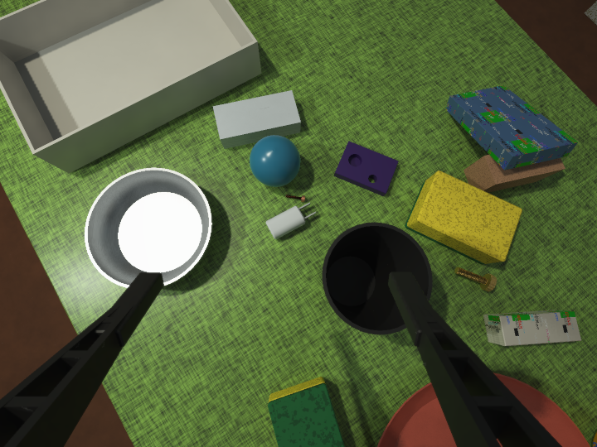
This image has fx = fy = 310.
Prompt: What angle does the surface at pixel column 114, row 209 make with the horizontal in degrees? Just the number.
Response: 50

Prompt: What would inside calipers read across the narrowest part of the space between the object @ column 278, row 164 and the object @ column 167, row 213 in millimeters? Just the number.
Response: 57

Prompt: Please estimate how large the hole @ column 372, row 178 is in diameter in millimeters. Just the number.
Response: 10

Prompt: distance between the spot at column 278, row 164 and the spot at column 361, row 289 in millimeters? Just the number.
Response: 163

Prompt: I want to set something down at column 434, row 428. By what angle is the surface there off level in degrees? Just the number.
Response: 0

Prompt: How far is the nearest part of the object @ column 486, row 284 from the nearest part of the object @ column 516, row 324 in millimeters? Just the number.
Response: 24

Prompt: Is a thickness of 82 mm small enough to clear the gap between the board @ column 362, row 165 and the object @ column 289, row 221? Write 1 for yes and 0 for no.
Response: 0

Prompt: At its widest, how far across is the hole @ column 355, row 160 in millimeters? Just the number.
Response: 16

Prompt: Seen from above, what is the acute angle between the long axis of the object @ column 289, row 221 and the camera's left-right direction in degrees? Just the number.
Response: 29

